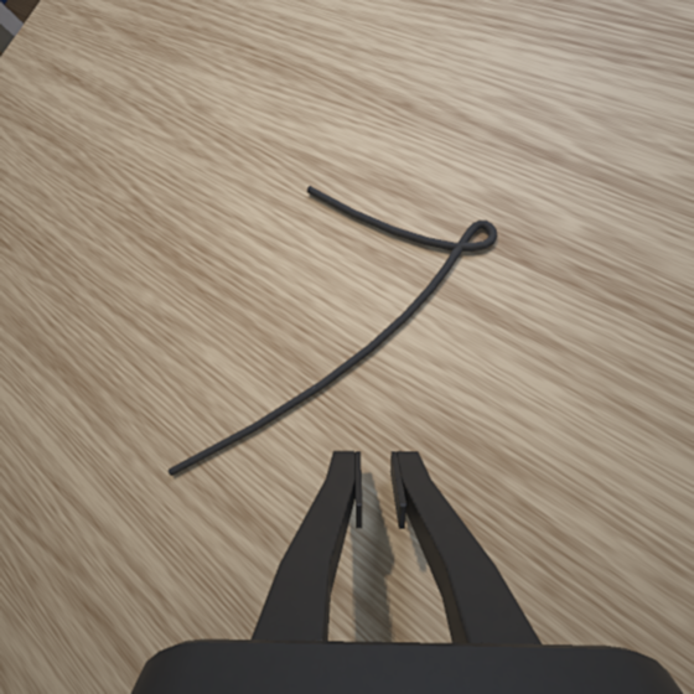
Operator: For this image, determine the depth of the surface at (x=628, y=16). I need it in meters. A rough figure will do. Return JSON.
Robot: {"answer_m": 0.19}
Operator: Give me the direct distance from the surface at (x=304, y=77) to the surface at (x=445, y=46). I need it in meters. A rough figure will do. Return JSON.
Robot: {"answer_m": 0.09}
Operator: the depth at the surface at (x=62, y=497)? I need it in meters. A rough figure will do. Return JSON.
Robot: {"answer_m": 0.22}
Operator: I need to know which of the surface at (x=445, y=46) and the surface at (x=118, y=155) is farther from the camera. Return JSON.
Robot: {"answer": "surface at (x=118, y=155)"}
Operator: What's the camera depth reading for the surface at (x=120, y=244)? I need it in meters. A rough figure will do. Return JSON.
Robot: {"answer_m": 0.24}
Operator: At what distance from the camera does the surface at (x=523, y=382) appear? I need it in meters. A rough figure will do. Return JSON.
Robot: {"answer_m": 0.17}
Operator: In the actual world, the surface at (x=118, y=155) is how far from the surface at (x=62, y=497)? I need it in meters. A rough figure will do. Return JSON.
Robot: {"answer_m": 0.23}
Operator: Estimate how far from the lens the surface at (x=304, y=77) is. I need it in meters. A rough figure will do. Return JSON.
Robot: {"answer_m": 0.23}
